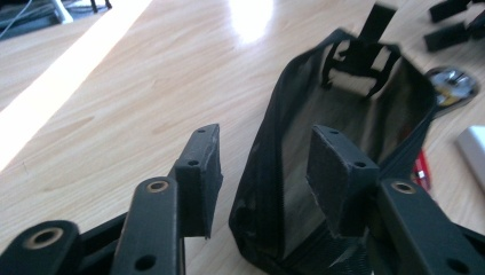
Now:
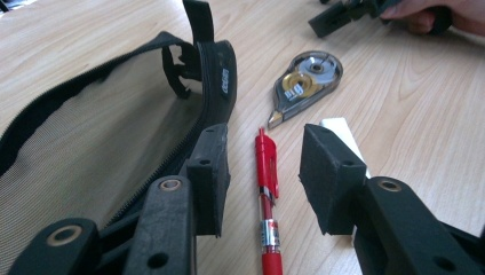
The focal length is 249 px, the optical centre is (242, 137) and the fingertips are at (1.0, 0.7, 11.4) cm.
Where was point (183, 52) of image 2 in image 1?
[348, 47]
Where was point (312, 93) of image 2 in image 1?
[449, 104]
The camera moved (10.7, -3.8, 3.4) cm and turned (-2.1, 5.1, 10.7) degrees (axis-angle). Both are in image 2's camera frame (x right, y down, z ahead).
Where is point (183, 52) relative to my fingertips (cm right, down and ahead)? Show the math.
Match in image 1: (348, 47)
Lens distortion: small
With the camera's turn undone = (348, 47) rotated by (2.1, -5.1, -10.7) degrees = (305, 24)
Shift in x = 305 − 183 = 122 px
Pixels from centre = 305 − 242 = 63 px
Depth = (focal length × move right − pixels from centre × move ahead) ÷ shift = (249 × 10.7 − 63 × 3.4) ÷ 122 = (2664.3 − 214.2) ÷ 122 = 2450.1 ÷ 122 = 20.1 cm
Right of the camera = (x − centre x) × depth ÷ focal length = (183 − 242) × 20.1 ÷ 249 = -4.8 cm
Down from the camera = (y − centre y) × depth ÷ focal length = (52 − 137) × 20.1 ÷ 249 = -6.9 cm
From the fingertips = (right, down, depth) − fingertips = (-4.8, -6.9, 20.1) − (1.0, 0.7, 11.4) = (-5.8, -7.6, 8.7) cm
Would the fingertips close on that exact spot? no
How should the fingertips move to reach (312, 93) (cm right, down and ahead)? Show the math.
Match in image 1: (449, 104)
Lens distortion: small
With the camera's turn undone = (449, 104) rotated by (2.1, -5.1, -10.7) degrees = (406, 63)
Shift in x = 406 − 312 = 94 px
Pixels from centre = 406 − 242 = 164 px
Depth = (focal length × move right − pixels from centre × move ahead) ÷ shift = (249 × 10.7 − 164 × 3.4) ÷ 94 = (2664.3 − 557.6) ÷ 94 = 2106.7 ÷ 94 = 22.4 cm
Right of the camera = (x − centre x) × depth ÷ focal length = (312 − 242) × 22.4 ÷ 249 = 6.3 cm
Down from the camera = (y − centre y) × depth ÷ focal length = (93 − 137) × 22.4 ÷ 249 = -4.0 cm
From the fingertips = (right, down, depth) − fingertips = (6.3, -4.0, 22.4) − (1.0, 0.7, 11.4) = (5.3, -4.7, 11.0) cm
Would the fingertips close on that exact spot? no
